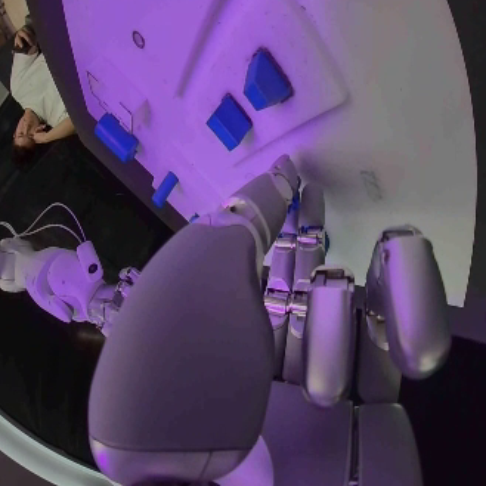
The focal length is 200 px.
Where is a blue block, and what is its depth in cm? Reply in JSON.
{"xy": [228, 121], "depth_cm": 10.3}
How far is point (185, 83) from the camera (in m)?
0.121
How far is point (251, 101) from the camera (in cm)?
7.8
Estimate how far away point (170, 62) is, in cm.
10.6
